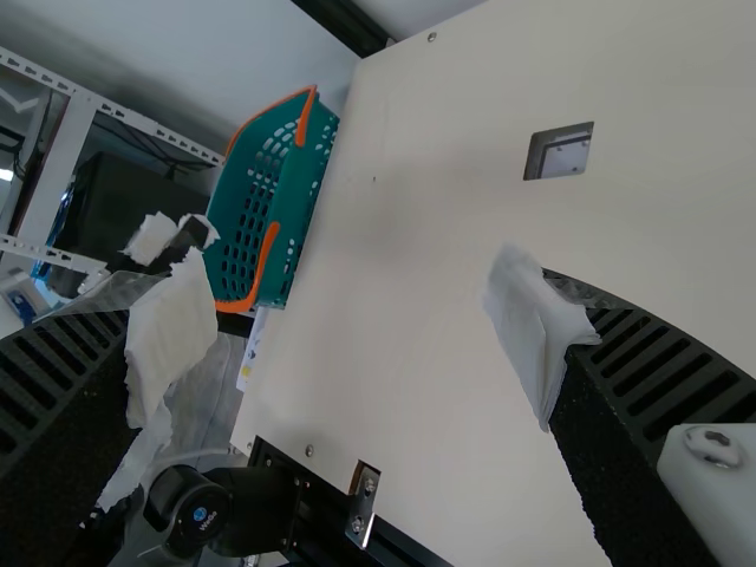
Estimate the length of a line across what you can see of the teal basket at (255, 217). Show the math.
True size ≈ 38.7 cm
Edges: (230, 312), (295, 94)
Size in the image = √((295 − 230)² + (312 − 94)²) = 227 px
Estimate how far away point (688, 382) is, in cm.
7.3
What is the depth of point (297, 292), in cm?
69.1
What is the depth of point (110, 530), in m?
1.619
